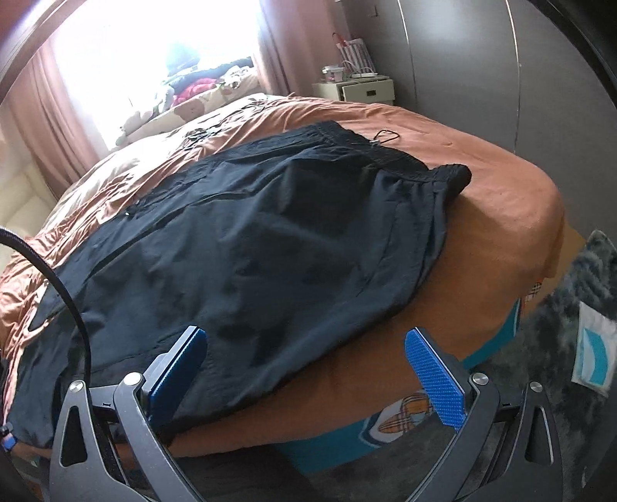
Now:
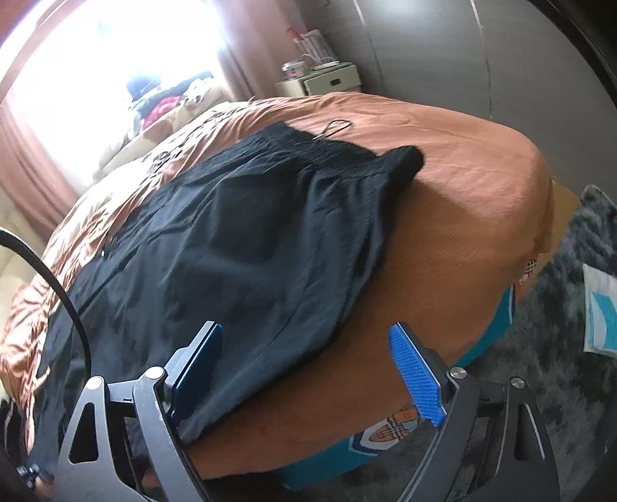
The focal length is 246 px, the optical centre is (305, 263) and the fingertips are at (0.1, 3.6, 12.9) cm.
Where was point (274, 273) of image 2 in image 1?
[348, 245]
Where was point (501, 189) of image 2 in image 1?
[525, 212]
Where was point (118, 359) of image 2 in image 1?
[152, 314]
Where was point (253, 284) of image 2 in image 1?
[329, 251]
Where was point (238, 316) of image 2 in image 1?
[317, 276]
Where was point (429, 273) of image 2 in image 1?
[475, 263]
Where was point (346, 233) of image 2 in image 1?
[416, 222]
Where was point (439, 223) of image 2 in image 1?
[479, 230]
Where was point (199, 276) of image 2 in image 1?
[275, 237]
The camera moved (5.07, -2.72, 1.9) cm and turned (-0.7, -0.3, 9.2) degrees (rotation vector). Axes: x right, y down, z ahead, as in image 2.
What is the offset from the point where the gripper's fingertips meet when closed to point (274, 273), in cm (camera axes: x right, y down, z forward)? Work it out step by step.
Same point in image 1: (348, 245)
Lens distortion: small
With the camera's turn undone = (348, 245) rotated by (0.7, 0.3, -9.2) degrees = (346, 235)
Disparity in x = 346 - 274 = 72 px
Pixels from centre = 346 - 305 = 41 px
Depth = (focal length · move right - pixels from centre · move ahead) / disparity = (246 · 5.07 - 41 · 1.9) / 72 = (1247.22 - 77.9) / 72 = 1169.32 / 72 = 16.2 cm
Right of the camera = (x - centre x) · depth / focal length = (274 - 305) · 16.2 / 246 = -2.0 cm
Down from the camera = (y - centre y) · depth / focal length = (273 - 263) · 16.2 / 246 = 0.7 cm
From the fingertips = (right, down, depth) - fingertips = (-2.0, 0.7, 16.2) - (0.1, 3.6, 12.9) = (-2.1, -2.9, 3.3) cm
Would the fingertips close on that exact spot? no
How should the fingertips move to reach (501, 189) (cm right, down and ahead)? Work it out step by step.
Same point in image 1: (525, 212)
Lens distortion: too large to triangulate
Depth by eye ≈ 15.3 cm
Right of the camera ≈ 16.7 cm
Down from the camera ≈ -6.4 cm
From the fingertips = (right, down, depth) - fingertips = (16.7, -6.4, 15.3) - (0.1, 3.6, 12.9) = (16.6, -10.0, 2.4) cm
Would the fingertips close on that exact spot? no
